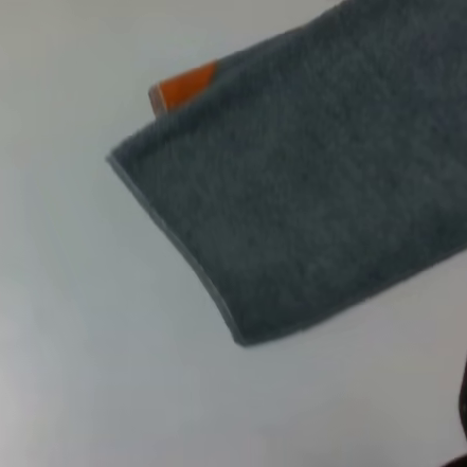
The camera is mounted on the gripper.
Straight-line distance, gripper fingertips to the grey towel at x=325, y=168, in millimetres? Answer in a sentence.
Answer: From the fingertips, the distance to the grey towel at x=325, y=168 comes to 259mm.
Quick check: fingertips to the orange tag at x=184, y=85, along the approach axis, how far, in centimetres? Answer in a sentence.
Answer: Along where the gripper points, the separation between its tips and the orange tag at x=184, y=85 is 27.5cm.
